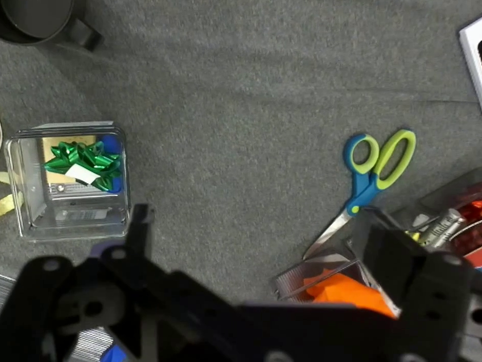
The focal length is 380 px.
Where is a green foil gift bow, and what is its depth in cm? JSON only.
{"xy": [99, 162], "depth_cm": 33.6}
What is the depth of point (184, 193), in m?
0.460
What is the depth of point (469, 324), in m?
0.108
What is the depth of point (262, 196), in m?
0.475
